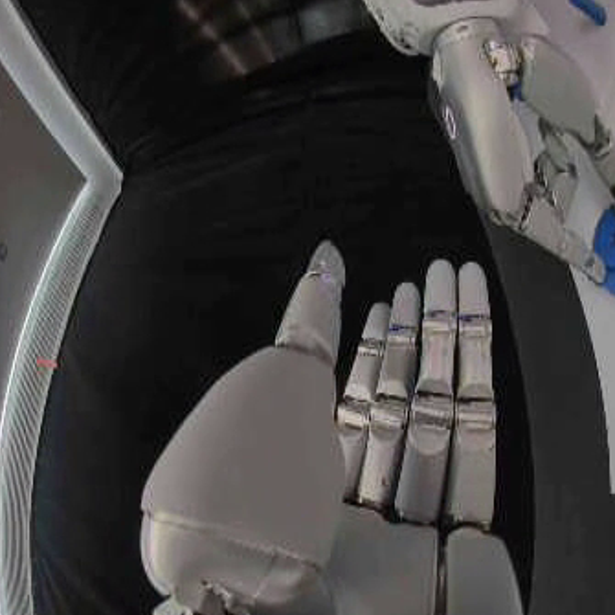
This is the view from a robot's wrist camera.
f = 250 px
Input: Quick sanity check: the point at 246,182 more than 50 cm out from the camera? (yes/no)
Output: yes
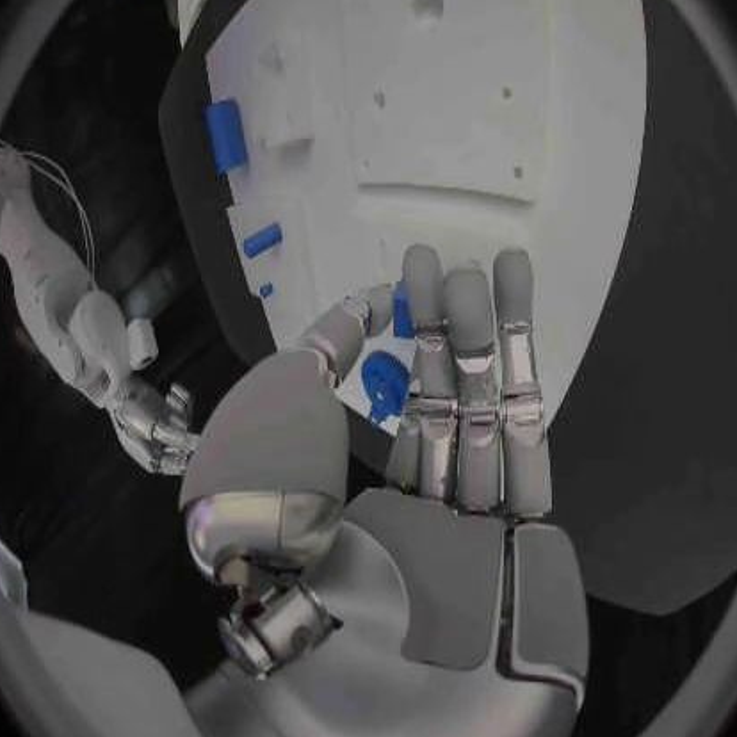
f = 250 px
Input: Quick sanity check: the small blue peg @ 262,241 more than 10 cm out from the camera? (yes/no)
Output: yes
